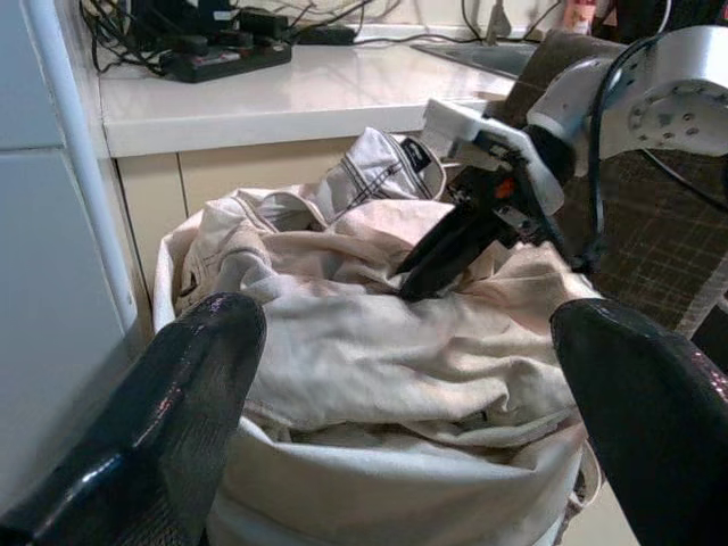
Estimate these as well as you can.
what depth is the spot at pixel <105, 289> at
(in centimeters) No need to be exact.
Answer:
31 cm
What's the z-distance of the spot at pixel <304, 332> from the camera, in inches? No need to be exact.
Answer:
11 in
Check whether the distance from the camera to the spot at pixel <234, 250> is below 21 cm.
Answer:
No
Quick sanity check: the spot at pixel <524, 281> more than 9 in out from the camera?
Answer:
Yes
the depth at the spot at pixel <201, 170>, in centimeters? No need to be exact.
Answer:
59 cm
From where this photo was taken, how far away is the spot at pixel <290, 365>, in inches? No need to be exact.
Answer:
11 in
